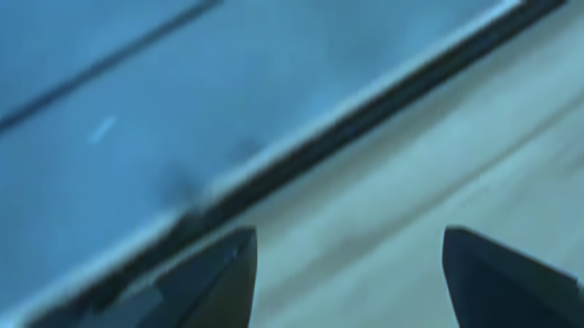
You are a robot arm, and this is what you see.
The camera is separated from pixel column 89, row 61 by 1.91 m.
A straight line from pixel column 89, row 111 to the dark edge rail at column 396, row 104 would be 1.60 m long.
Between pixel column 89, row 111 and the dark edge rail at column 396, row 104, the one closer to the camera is the dark edge rail at column 396, row 104.
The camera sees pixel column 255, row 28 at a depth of 1.80 m.
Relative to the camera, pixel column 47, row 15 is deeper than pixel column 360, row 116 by 1.67 m.
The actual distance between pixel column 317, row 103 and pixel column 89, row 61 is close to 1.02 m.
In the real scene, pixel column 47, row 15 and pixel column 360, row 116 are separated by 2.14 m, point to point.
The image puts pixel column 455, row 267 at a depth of 0.10 m.
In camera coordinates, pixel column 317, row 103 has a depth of 1.55 m.
